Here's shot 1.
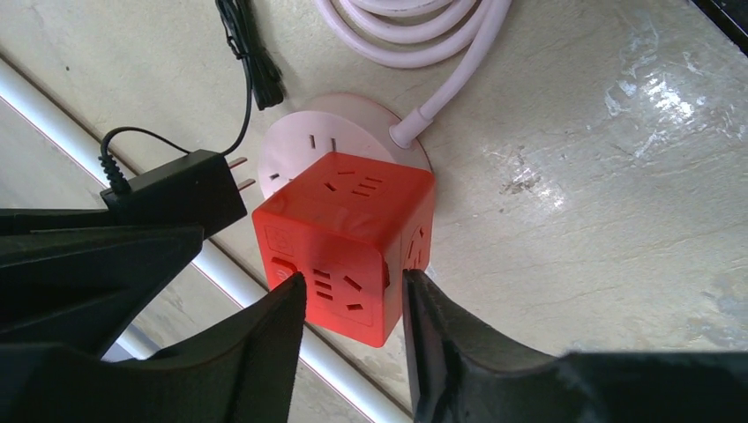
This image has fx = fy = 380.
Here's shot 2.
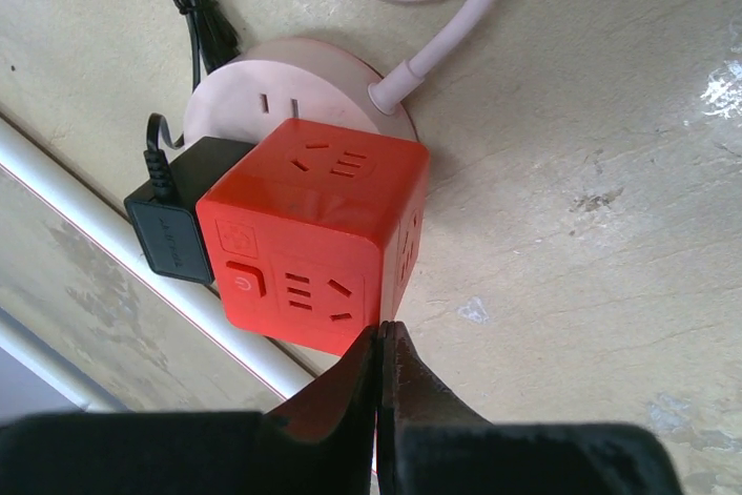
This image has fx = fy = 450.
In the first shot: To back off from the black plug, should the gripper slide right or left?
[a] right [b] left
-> a
